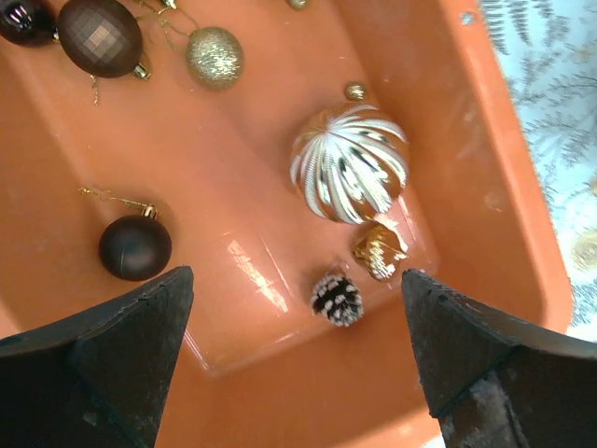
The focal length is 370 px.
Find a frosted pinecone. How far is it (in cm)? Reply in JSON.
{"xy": [336, 298], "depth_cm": 26.1}
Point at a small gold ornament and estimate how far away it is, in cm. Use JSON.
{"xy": [380, 250], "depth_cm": 25.9}
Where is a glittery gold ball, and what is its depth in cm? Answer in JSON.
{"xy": [215, 57], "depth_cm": 22.7}
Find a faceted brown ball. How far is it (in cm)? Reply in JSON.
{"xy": [100, 35], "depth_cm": 21.4}
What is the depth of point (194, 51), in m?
0.228
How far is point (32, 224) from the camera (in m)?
0.217
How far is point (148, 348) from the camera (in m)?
0.105
